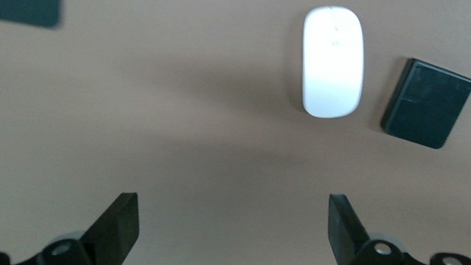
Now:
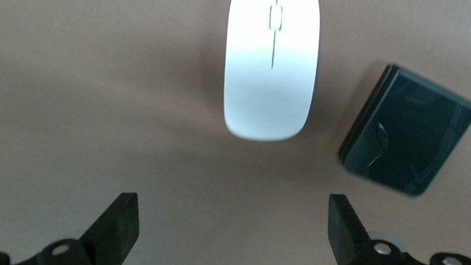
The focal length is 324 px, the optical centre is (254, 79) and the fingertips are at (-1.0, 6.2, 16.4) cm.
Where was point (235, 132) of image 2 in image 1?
[312, 114]
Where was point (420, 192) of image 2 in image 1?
[441, 145]
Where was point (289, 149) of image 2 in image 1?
[347, 123]
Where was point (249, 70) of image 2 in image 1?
[320, 71]
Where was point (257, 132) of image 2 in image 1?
[326, 113]
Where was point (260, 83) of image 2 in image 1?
[328, 79]
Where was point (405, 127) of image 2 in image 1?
[425, 100]
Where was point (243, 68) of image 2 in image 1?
[316, 70]
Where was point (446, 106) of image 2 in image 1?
[451, 82]
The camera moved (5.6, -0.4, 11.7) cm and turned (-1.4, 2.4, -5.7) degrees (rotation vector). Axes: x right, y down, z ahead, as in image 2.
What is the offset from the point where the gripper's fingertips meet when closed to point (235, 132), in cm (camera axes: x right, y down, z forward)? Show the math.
Match in image 1: (312, 114)
Lens distortion: small
Corrected for the turn = (312, 114) rotated by (1.4, -2.4, 5.7) degrees = (295, 111)
Shift in x = 295 − 235 = 60 px
Pixels from centre = 295 − 254 = 41 px
Depth = (focal length × move right − pixels from centre × move ahead) ÷ shift = (324 × 5.6 − 41 × 11.7) ÷ 60 = (1814.4 − 479.7) ÷ 60 = 1334.7 ÷ 60 = 22.2 cm
Right of the camera = (x − centre x) × depth ÷ focal length = (235 − 254) × 22.2 ÷ 324 = -1.3 cm
Down from the camera = (y − centre y) × depth ÷ focal length = (132 − 79) × 22.2 ÷ 324 = 3.6 cm
From the fingertips = (right, down, depth) − fingertips = (-1.3, 3.6, 22.2) − (-1.0, 6.2, 16.4) = (-0.3, -2.6, 5.8) cm
Between the fingers? no
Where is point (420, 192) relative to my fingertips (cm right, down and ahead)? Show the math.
Match in image 1: (441, 145)
Lens distortion: small
Corrected for the turn = (441, 145) rotated by (1.4, -2.4, 5.7) degrees = (416, 152)
Shift in y = 152 − 192 = -40 px
Pixels from centre = 152 − 79 = 73 px
Depth = (focal length × move down − pixels from centre × move ahead) ÷ shift = (324 × (-0.4) − 73 × 11.7) ÷ (-40) = (-129.6 − 854.1) ÷ (-40) = -983.7 ÷ (-40) = 24.6 cm
Right of the camera ≈ 12.8 cm
Down from the camera ≈ 8.7 cm
From the fingertips = (right, down, depth) − fingertips = (12.8, 8.7, 24.6) − (-1.0, 6.2, 16.4) = (13.8, 2.5, 8.2) cm
Between the fingers? no
